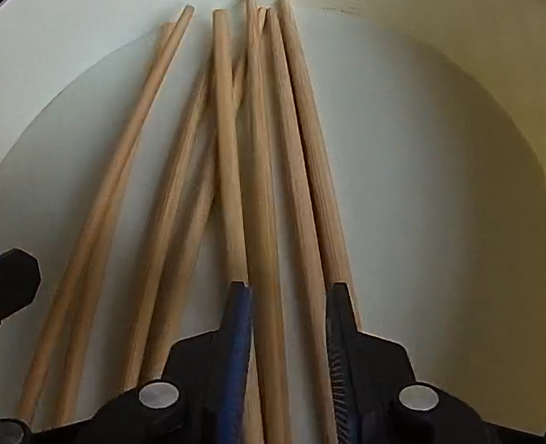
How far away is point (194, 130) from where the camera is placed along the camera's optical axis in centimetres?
19.1

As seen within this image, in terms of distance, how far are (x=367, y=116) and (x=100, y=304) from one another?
12.2cm

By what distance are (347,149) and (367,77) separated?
0.031 m

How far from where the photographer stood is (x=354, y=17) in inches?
7.55

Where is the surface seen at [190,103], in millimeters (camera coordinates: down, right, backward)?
(-48, -34, -197)

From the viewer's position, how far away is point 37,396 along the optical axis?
171 millimetres

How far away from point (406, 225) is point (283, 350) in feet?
0.184

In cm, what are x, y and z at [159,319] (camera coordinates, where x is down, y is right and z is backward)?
(3.4, -3.9, -16.8)

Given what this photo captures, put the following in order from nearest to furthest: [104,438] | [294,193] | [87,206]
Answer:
[104,438] → [294,193] → [87,206]

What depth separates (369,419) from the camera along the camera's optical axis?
8.0 cm

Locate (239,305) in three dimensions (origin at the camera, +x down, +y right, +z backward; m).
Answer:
(0.020, -0.008, -0.115)

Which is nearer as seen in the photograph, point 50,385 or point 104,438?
point 104,438

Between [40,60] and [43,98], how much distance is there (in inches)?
0.82

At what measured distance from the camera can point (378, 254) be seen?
6.23 inches

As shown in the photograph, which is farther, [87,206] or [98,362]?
[87,206]

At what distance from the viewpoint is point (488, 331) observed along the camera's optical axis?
0.458 ft

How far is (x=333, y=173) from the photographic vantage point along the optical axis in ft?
0.566

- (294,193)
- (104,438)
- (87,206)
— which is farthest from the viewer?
(87,206)

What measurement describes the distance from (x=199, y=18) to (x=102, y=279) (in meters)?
0.124

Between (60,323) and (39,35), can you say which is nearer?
(60,323)

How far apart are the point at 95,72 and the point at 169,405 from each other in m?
0.193

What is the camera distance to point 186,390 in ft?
0.283

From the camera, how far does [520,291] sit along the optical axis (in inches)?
5.54
